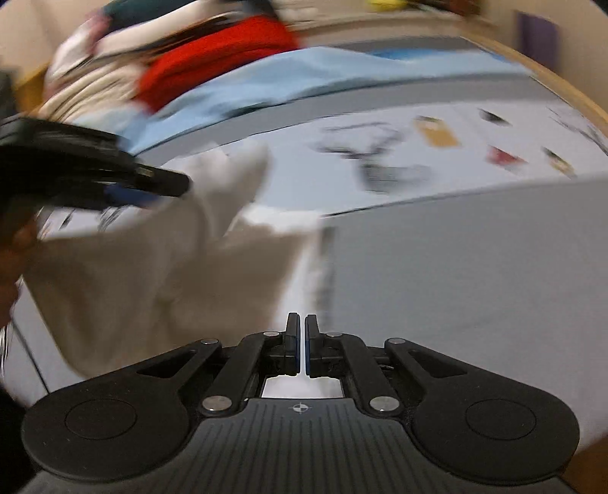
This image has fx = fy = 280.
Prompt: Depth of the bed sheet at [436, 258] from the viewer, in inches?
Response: 12.4 in.

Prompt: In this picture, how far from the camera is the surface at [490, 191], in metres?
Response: 0.355 m.

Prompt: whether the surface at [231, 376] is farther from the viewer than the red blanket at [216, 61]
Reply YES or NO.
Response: NO.

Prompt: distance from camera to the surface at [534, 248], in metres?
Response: 0.280 m.

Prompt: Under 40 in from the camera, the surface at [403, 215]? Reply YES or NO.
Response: YES.

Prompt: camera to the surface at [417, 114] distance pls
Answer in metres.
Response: 0.527 m.

